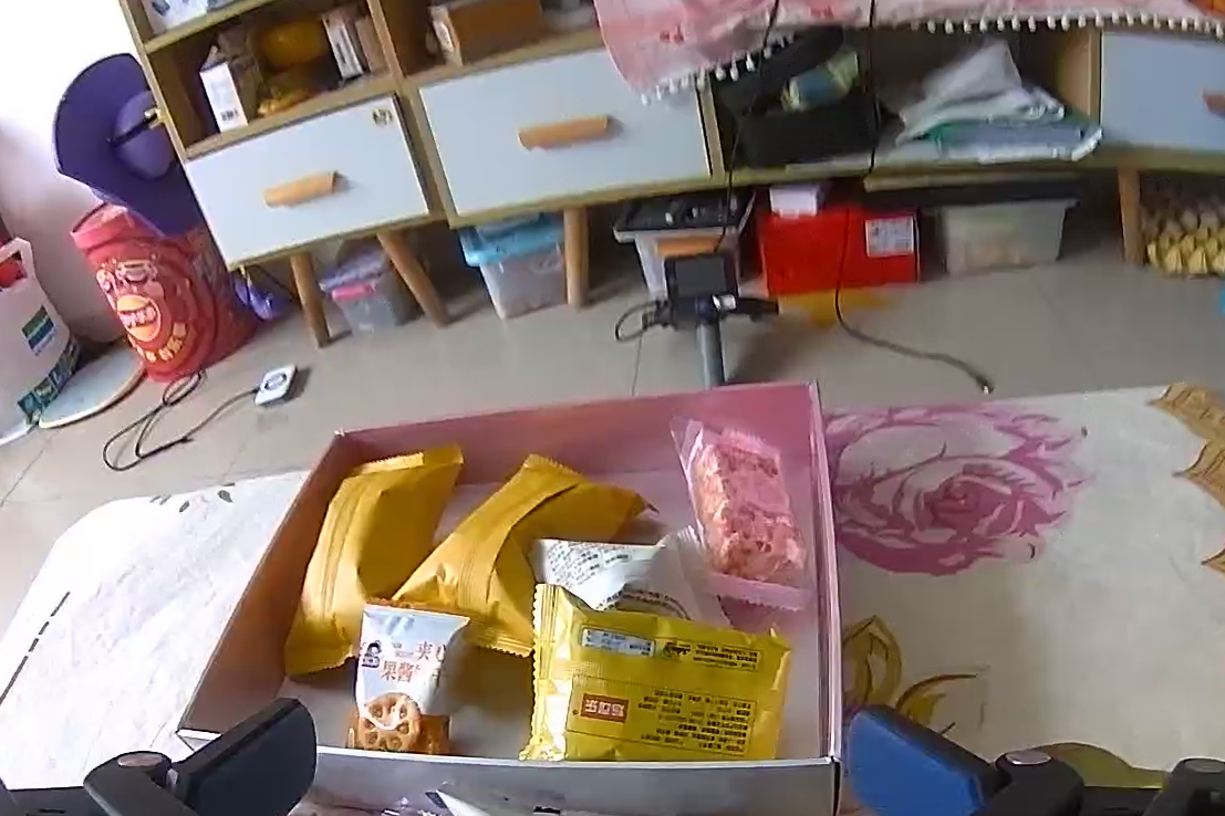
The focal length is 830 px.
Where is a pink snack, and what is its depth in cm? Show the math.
Position in the image: (730, 467)
Opposite edges: (697, 515), (786, 492)
Apparent size = √((786 - 697)² + (515 - 492)²) = 92 px
Real size ≈ 4.0 cm
Depth = focal length × real size / apparent size = 830 × 4.0 / 92 = 36.1 cm
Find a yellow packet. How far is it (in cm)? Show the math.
Position in the image: (626, 687)
Opposite edges: (534, 671), (783, 694)
Apparent size = √((783 - 534)² + (694 - 671)²) = 250 px
Real size ≈ 8.4 cm
Depth = focal length × real size / apparent size = 830 × 8.4 / 250 = 27.9 cm
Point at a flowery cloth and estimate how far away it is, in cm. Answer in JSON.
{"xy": [1106, 582], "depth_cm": 30.3}
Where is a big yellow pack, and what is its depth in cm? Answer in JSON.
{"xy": [478, 577], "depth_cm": 32.3}
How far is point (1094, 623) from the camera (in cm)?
29.1
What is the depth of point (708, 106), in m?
0.970
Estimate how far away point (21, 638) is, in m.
0.439
